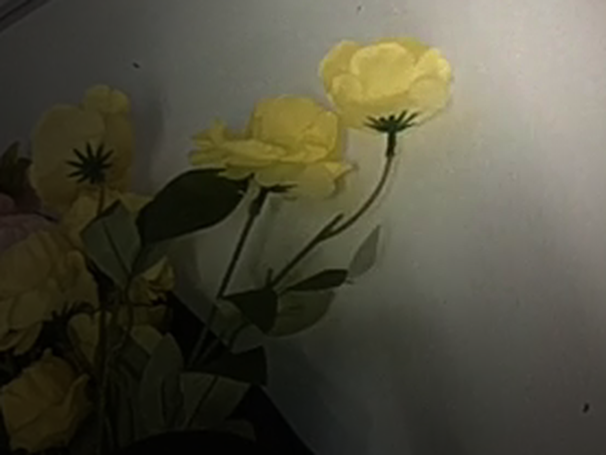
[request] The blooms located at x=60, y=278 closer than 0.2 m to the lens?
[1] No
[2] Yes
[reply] [1] No
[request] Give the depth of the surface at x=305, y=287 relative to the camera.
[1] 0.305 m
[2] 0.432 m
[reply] [1] 0.305 m
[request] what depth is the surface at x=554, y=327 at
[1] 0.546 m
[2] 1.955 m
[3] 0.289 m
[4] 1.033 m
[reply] [3] 0.289 m
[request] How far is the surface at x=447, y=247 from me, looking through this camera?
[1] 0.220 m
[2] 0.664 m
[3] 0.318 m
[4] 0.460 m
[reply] [3] 0.318 m
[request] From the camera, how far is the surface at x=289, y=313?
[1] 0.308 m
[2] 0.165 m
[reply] [1] 0.308 m
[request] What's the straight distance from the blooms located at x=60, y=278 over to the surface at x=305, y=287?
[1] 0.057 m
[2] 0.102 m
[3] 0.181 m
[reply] [2] 0.102 m
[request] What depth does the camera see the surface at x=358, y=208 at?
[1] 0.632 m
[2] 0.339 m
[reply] [2] 0.339 m
